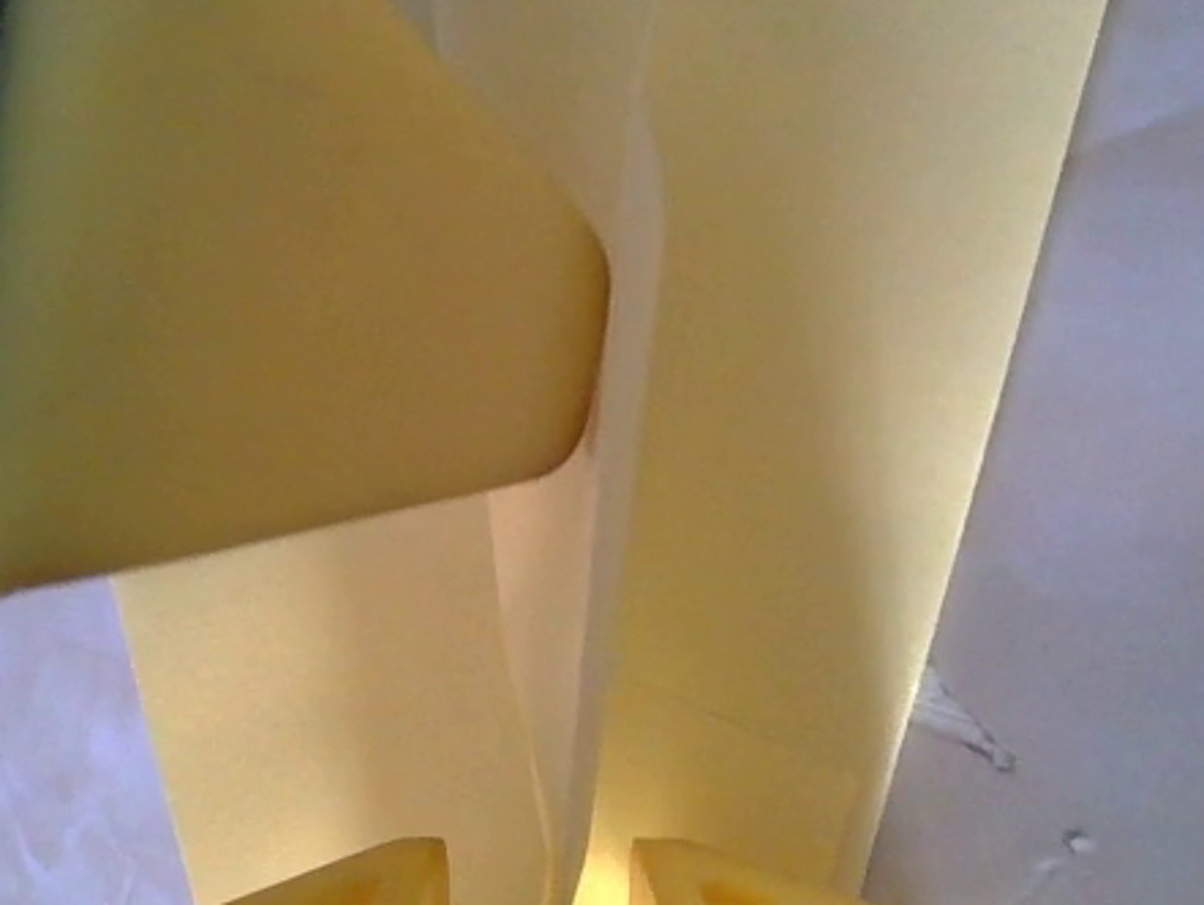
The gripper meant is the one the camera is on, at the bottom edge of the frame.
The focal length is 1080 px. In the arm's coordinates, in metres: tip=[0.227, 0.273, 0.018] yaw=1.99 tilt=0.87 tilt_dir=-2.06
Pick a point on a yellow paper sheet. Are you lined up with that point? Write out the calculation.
Yellow paper sheet: at (843, 14)
Going straight down, the gripper lands at: (597, 880)
Error right in the picture ≈ 0.029 m
Error up in the picture ≈ 0.079 m
Picture right, in the arm's axes = (cos(yaw), sin(yaw)) = (cos(1.99), sin(1.99)) = (-0.407, 0.913)
Picture up, in the arm's axes = (-sin(yaw), cos(yaw)) = (-0.913, -0.407)
Move = error right × picture right + error up × picture up = 0.029 × (-0.407, 0.913) + 0.079 × (-0.913, -0.407) = (-0.084, -0.006) m
New position = tip + move = (0.227, 0.273) + (-0.084, -0.006) = (0.143, 0.267) m
Length of the move = √((-0.084)² + (-0.006)²) = 0.084 m
Lined up (within 0.02 m)? 0.084 ≥ 0.02, so no
